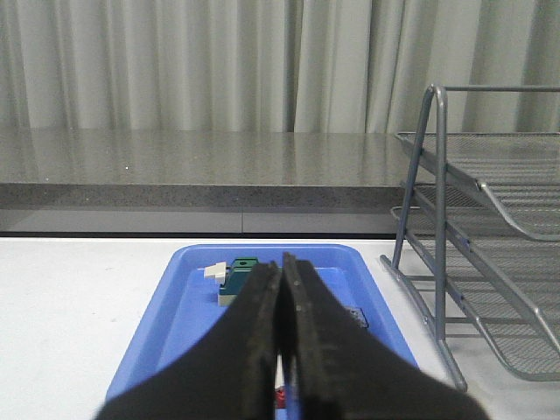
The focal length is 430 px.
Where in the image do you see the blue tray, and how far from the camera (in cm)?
(157, 340), 43.4 cm

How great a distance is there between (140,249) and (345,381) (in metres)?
0.66

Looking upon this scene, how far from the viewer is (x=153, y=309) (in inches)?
18.23

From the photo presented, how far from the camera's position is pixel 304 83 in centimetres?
123.2

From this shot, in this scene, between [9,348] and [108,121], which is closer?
[9,348]

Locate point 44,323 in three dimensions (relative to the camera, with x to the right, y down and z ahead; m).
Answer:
(-0.265, 0.148, 0.484)

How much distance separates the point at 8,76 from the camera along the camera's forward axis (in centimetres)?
121.1

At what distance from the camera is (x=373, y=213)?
73.2cm

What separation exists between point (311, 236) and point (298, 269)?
0.64 meters

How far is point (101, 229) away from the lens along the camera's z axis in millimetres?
723

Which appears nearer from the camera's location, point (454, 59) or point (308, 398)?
point (308, 398)

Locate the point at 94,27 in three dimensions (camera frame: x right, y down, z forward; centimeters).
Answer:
(-51.0, -44.8, 118.8)

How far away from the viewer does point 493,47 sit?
124.7cm

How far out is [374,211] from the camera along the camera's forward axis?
729 millimetres

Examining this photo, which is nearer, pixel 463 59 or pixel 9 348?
pixel 9 348

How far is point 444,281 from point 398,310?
0.362ft

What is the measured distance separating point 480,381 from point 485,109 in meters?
1.07

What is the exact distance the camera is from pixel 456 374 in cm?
40.0
